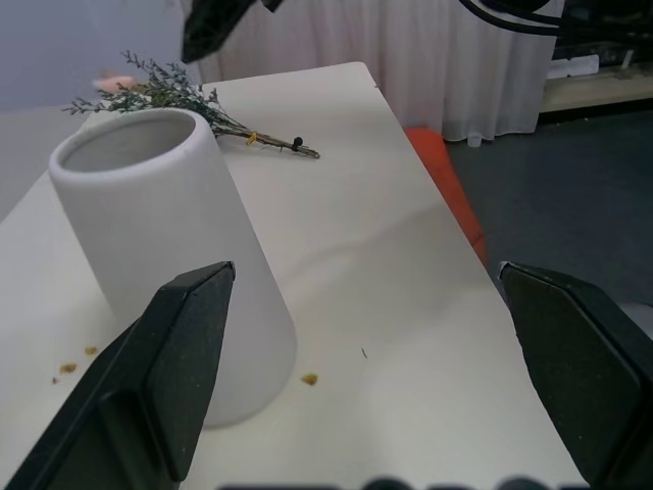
- Which is the more distant of pixel (590, 373) and pixel (323, 309)?
= pixel (323, 309)
- I want the one farther from the camera, pixel (447, 59) or pixel (318, 377).
= pixel (447, 59)
- Calculate the distance from pixel (323, 309) to pixel (318, 377). Answer in cm. Number only.
= 4.7
- How much is the distance from pixel (409, 405) to pixel (447, 59) (cm)? Number only.
= 136.7
